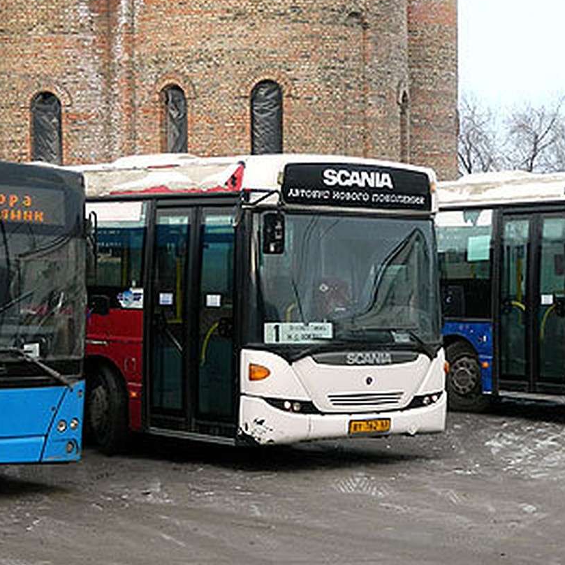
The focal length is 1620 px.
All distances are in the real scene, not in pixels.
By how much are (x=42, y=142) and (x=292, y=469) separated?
2128cm

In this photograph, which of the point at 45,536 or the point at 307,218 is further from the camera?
the point at 307,218

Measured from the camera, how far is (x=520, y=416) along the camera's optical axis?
20547 mm

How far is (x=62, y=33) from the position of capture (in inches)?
1380

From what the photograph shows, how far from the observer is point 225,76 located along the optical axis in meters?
33.2

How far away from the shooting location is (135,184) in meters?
16.7

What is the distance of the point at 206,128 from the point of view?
110 ft

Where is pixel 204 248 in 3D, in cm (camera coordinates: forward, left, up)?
(1564, 75, 32)

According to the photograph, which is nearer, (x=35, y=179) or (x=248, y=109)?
(x=35, y=179)

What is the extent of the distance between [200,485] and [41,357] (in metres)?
1.98

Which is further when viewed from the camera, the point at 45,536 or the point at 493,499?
the point at 493,499

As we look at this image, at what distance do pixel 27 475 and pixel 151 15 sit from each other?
65.6ft

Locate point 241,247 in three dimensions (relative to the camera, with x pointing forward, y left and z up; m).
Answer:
(15.14, 0.38, 0.33)

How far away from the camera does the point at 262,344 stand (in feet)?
49.4

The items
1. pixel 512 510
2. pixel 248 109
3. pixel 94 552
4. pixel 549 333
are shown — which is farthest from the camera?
pixel 248 109

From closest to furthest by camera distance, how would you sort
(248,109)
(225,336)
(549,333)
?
1. (225,336)
2. (549,333)
3. (248,109)

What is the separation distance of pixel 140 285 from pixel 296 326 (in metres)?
1.99

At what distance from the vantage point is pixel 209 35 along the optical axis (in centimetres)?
3311

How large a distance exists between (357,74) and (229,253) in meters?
19.0

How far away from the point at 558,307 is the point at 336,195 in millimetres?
4952

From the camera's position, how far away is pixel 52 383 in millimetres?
13330

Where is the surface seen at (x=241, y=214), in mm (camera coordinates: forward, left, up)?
(15169, 379, 634)

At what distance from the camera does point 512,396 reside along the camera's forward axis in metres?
19.9
